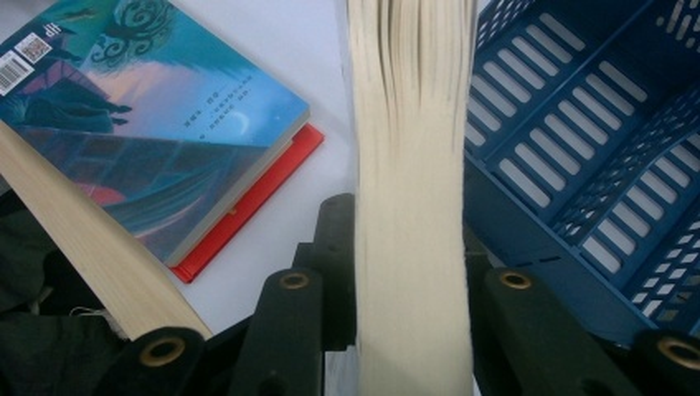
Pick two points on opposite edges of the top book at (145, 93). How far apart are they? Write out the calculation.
True size: about 16.7 cm
Edge pixels: (69, 179), (204, 28)
Size in the image = sqrt((204 - 69)^2 + (179 - 28)^2) = 203 px
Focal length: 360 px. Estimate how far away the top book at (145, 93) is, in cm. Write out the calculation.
Distance = focal length * true size / size in the image = 360 * 16.7 / 203 = 29.6 cm
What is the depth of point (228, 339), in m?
0.064
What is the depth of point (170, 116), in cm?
29.2
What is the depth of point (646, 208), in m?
0.333
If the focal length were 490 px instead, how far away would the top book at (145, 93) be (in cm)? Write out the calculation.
Distance = focal length * true size / size in the image = 490 * 16.7 / 203 = 40.3 cm
